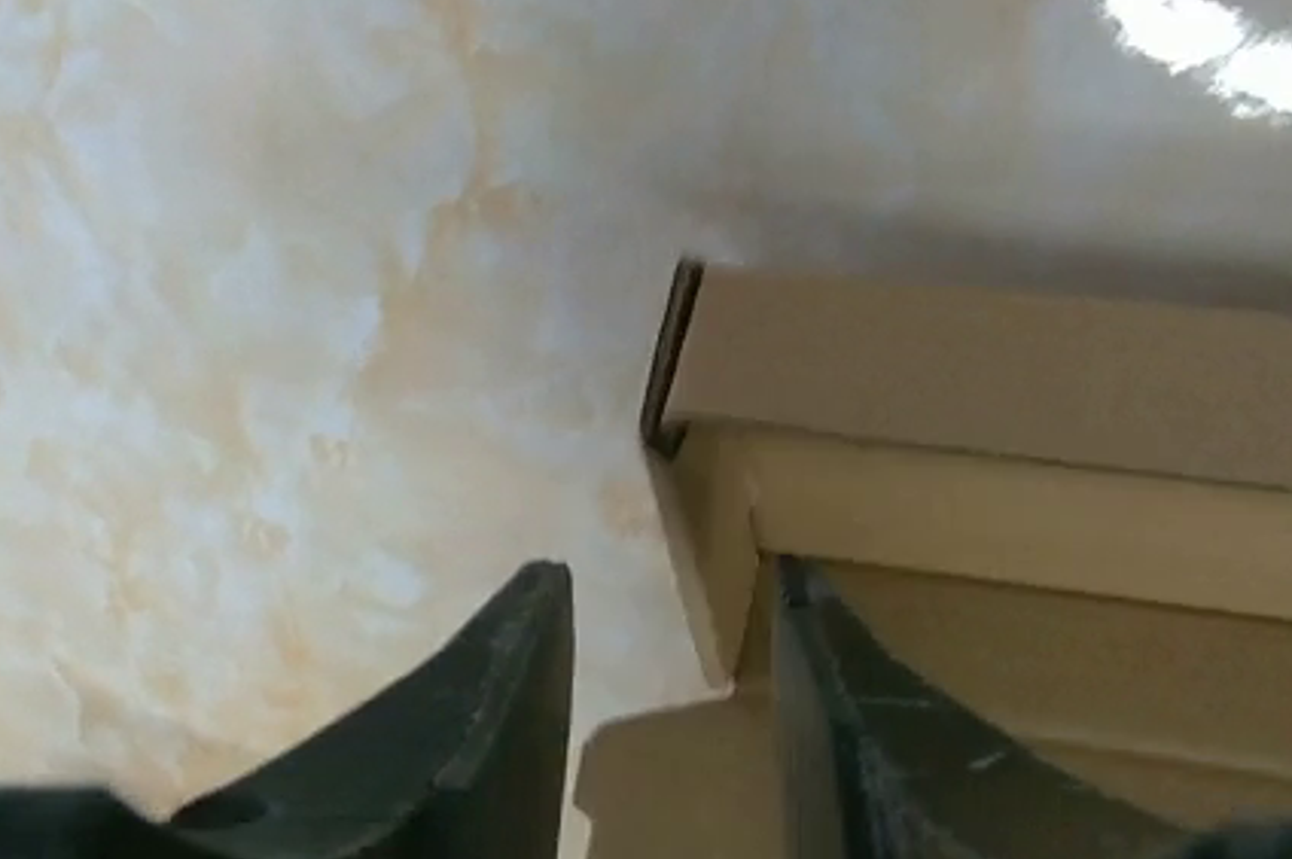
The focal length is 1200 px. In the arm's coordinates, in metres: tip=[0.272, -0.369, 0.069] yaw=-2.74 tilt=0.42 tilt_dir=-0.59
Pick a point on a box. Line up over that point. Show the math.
Box: pixel (1260, 568)
Going straight down, the gripper lands at: (717, 472)
Error right in the image ≈ 0.077 m
Error up in the image ≈ -0.012 m
Image right, in the arm's axes = (cos(yaw), sin(yaw)) = (cos(-2.74), sin(-2.74)) = (-0.920, -0.391)
Image up, in the arm's axes = (-sin(yaw), cos(yaw)) = (0.391, -0.920)
Move = error right × image right + error up × image up = 0.077 × (-0.920, -0.391) + (-0.012) × (0.391, -0.920) = (-0.076, -0.019) m
Goal = tip + move = (0.272, -0.369) + (-0.076, -0.019) = (0.196, -0.388) m
Length of the move = √((-0.076)² + (-0.019)²) = 0.078 m
Lined up before the move (within 0.02 m)? 0.078 ≥ 0.02, so no
